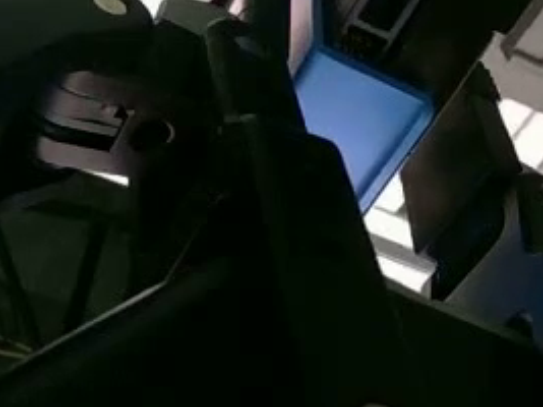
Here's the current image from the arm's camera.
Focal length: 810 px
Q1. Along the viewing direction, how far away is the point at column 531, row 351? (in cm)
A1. 9.2 cm.

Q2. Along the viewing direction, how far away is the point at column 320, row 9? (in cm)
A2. 12.6 cm.

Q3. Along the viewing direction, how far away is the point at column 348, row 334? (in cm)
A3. 7.3 cm.

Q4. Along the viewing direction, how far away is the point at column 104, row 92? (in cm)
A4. 10.2 cm.

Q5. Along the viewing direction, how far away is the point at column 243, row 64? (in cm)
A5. 11.0 cm.

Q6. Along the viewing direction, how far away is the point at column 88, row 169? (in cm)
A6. 10.5 cm.

